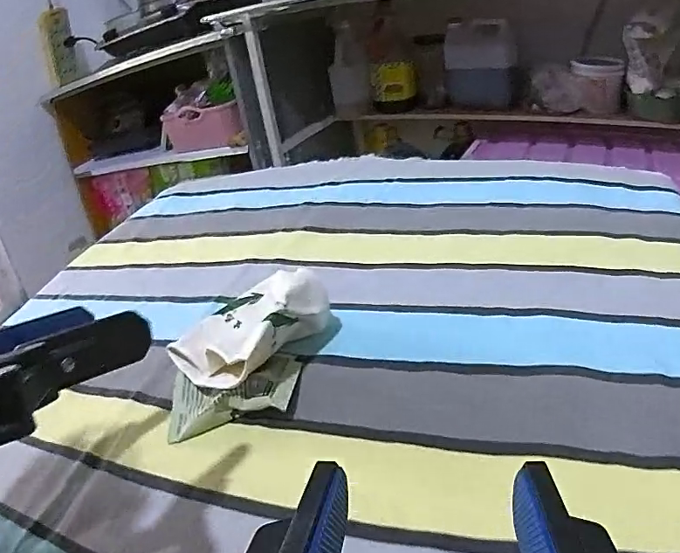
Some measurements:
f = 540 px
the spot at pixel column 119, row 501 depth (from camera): 23.5 cm
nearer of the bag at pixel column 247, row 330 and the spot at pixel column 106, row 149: The bag at pixel column 247, row 330
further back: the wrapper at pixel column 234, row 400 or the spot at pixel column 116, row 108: The spot at pixel column 116, row 108
